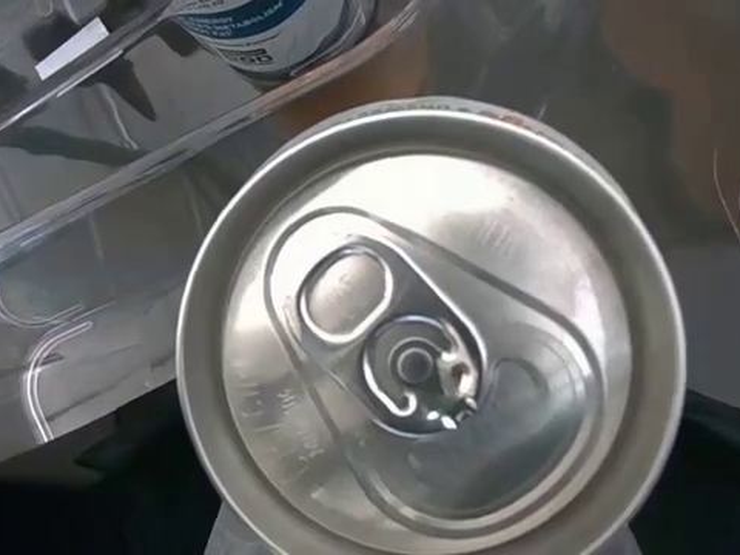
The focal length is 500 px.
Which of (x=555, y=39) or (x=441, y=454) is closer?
(x=441, y=454)

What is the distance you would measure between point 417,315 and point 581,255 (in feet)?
0.073

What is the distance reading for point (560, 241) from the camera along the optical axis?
0.208ft

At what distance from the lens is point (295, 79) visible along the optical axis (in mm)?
179

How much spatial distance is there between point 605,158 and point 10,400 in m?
0.253

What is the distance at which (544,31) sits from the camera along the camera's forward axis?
17.2 cm

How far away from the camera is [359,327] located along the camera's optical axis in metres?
0.066

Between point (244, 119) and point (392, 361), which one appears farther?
point (244, 119)

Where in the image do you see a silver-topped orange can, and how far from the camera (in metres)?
[429, 347], 0.065 metres

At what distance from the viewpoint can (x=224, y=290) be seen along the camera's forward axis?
0.068 m

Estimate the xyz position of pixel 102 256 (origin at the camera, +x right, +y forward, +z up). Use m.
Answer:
(-0.107, 0.198, 0.008)

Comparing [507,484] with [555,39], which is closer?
[507,484]

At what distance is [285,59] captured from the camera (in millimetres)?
159

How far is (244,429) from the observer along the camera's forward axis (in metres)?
0.068

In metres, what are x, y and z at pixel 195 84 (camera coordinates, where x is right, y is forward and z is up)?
(-0.067, 0.190, 0.074)

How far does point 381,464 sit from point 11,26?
0.234 meters

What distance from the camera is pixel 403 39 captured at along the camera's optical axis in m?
0.179

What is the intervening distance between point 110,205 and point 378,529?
178 millimetres
